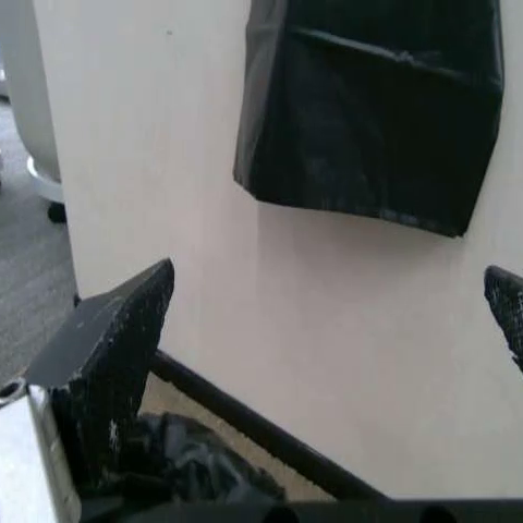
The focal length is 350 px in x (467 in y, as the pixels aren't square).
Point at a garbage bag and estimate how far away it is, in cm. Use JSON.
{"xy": [372, 100], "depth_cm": 33.4}
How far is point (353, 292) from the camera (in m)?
0.477
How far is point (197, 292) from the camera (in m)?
0.613
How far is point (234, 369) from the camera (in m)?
0.634
